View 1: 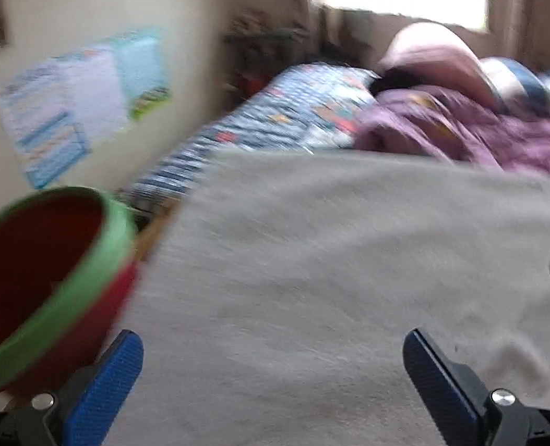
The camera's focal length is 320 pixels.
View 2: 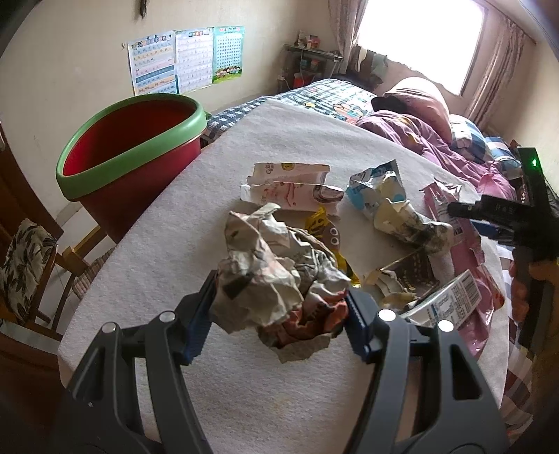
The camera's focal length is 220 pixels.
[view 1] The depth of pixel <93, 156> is 1.6 meters.
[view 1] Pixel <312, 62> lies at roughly 2.4 meters from the camera.
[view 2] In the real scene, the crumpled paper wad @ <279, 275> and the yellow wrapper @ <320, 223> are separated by 0.1 meters, point to point.
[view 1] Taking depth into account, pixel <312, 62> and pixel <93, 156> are 1.8 meters apart.
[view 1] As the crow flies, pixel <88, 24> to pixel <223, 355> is 1.8 meters.
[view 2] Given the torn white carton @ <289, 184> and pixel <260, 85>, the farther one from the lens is pixel <260, 85>.
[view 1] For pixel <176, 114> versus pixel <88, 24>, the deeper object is pixel <176, 114>.
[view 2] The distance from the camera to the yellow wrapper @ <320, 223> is 0.2 meters.
